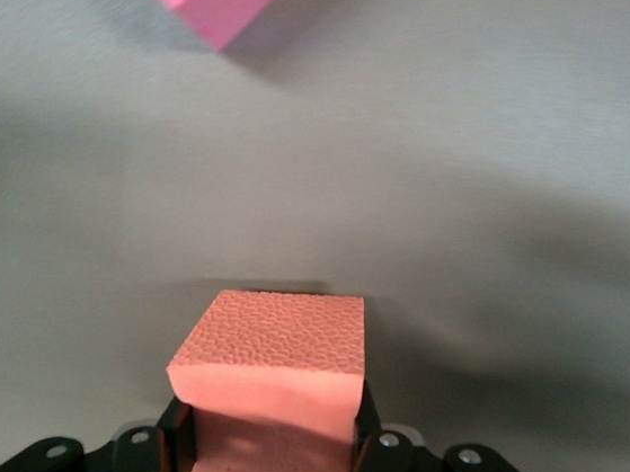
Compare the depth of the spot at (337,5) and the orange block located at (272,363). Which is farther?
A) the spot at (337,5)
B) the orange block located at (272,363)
A
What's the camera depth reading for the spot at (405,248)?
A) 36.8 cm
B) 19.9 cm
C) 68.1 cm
B
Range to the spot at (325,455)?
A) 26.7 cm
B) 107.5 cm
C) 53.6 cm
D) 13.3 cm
D
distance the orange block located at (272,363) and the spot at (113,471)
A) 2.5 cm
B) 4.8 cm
B
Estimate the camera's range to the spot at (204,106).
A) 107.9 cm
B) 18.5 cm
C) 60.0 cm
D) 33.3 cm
B
